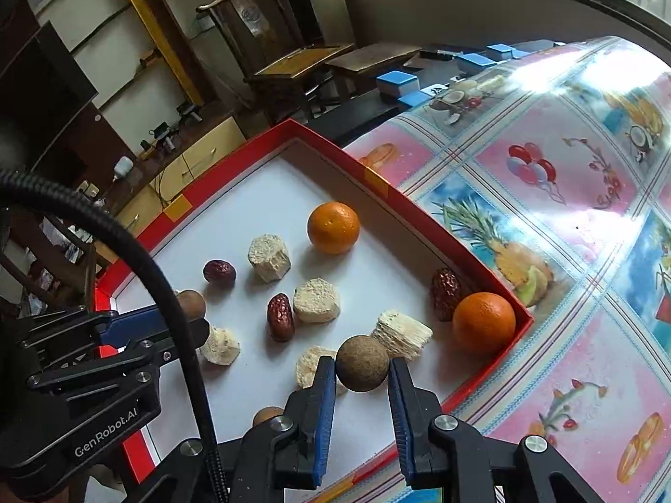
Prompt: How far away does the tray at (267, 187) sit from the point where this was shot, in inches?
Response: 9.6 in

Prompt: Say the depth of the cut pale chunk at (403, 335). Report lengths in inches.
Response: 5.7 in

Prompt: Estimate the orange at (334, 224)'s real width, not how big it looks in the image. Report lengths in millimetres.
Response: 33 mm

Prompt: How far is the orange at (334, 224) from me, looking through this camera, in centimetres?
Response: 17.7 cm

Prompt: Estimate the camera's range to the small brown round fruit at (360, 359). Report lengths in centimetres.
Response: 11.5 cm

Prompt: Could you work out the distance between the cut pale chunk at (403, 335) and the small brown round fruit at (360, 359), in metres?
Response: 0.038 m

